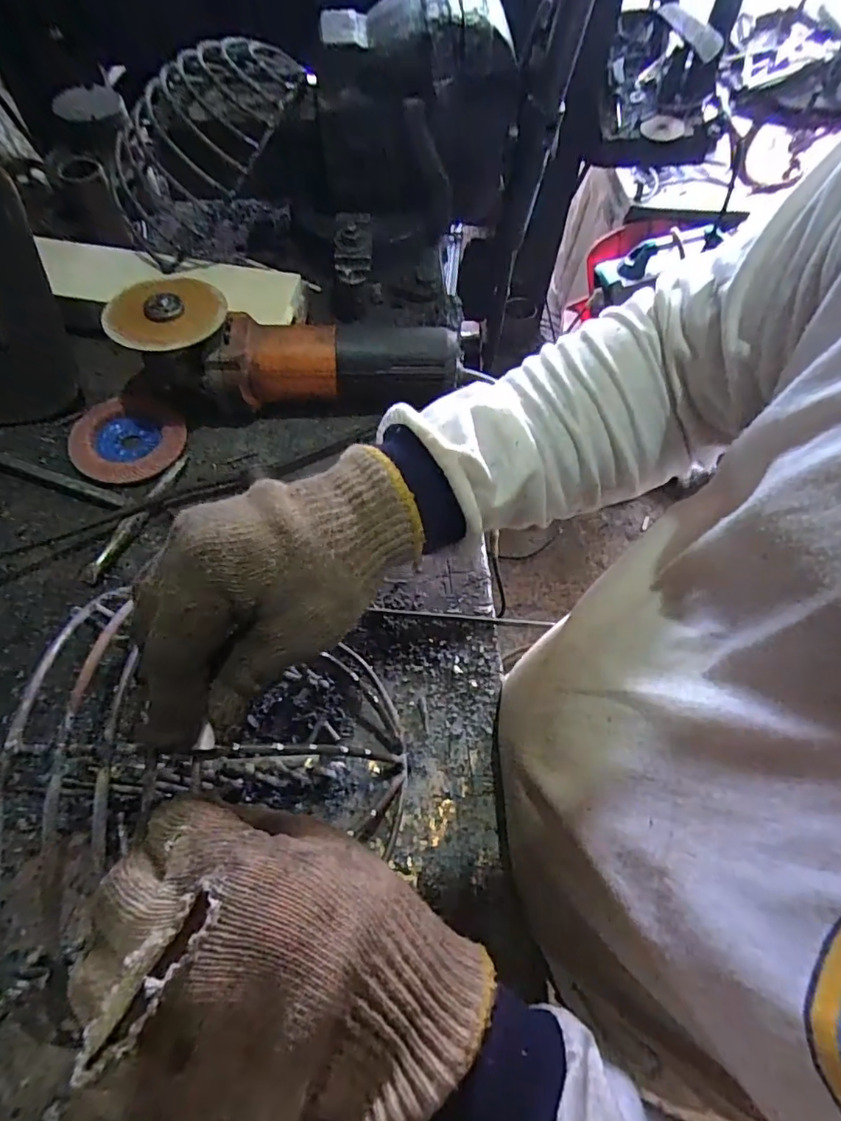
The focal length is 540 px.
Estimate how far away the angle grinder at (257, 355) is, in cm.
46.6
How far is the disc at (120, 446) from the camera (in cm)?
47.2
